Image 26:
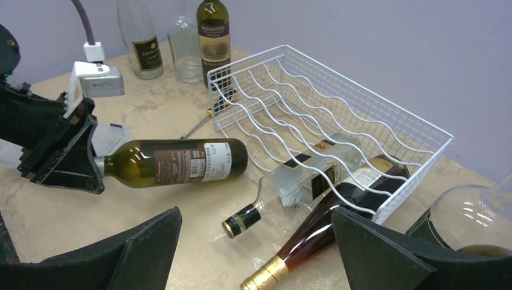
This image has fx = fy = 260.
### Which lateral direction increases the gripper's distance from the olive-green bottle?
right

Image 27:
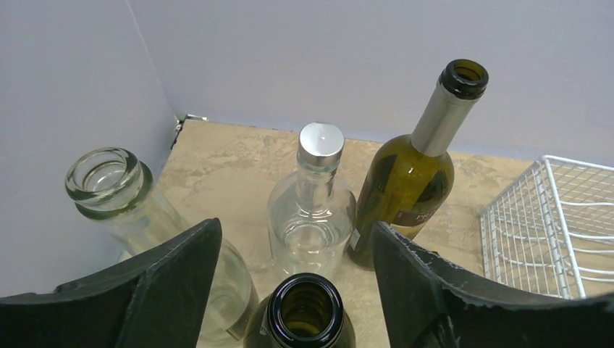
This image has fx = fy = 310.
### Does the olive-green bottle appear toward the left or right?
right

